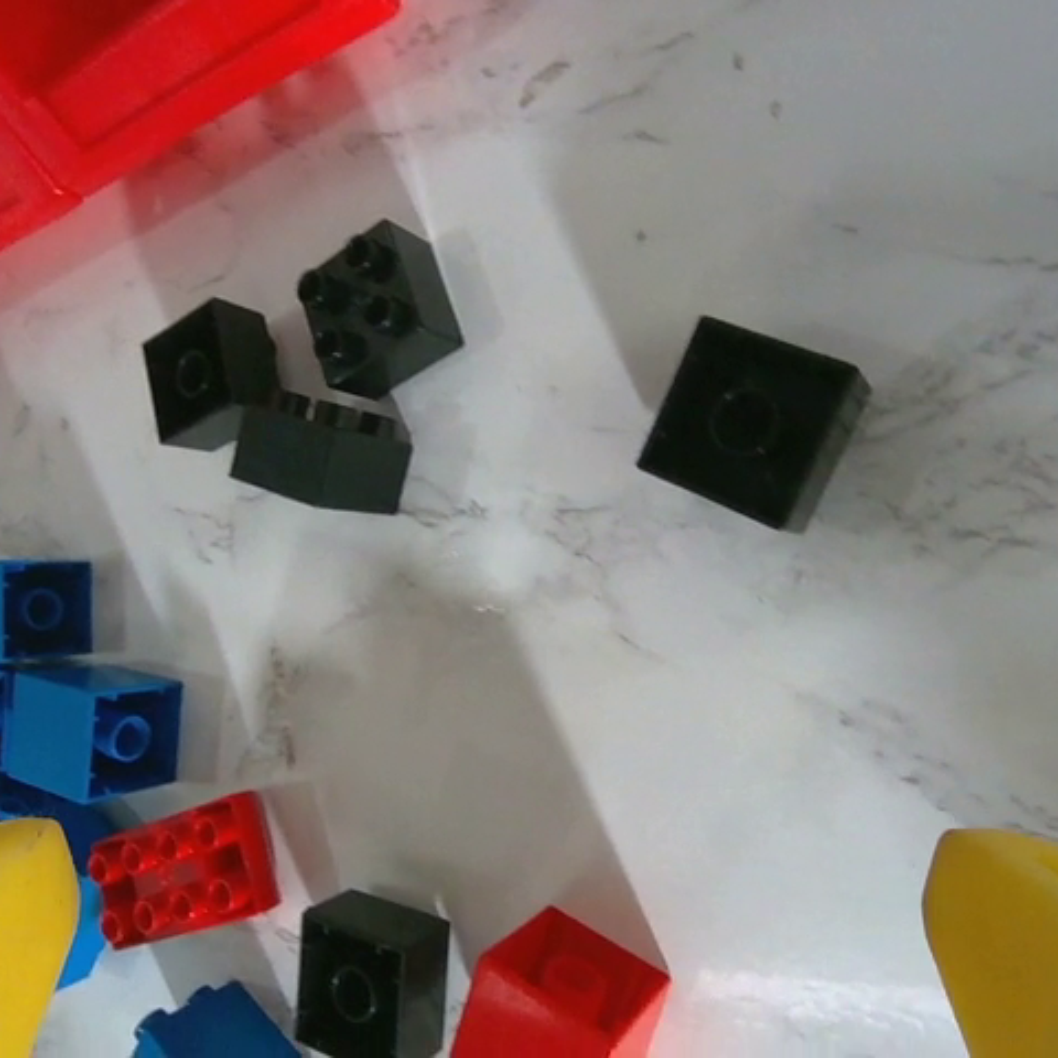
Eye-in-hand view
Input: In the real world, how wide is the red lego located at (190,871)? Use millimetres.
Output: 31 millimetres
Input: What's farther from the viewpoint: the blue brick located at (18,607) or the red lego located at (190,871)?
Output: The blue brick
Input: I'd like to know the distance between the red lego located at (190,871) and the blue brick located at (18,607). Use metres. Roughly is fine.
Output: 0.10 metres
